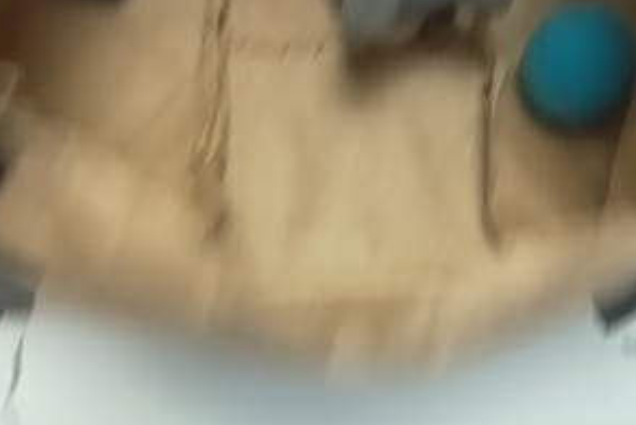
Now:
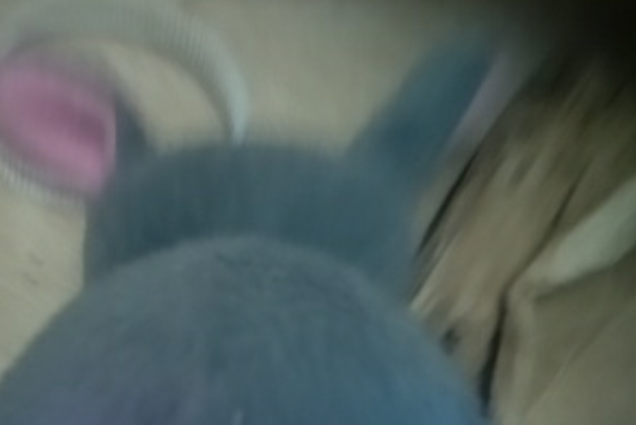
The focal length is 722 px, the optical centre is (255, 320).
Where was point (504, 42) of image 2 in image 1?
out of view
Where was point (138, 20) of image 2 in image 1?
out of view
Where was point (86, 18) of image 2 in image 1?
out of view
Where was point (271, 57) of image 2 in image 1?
out of view
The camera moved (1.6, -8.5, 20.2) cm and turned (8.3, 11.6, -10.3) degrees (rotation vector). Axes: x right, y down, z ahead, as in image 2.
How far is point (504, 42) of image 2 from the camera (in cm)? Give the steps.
Same point in image 1: out of view, so can't triangulate
Depth ≈ 10.7 cm
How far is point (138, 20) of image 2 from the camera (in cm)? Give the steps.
Same point in image 1: out of view, so can't triangulate
Depth ≈ 9.9 cm
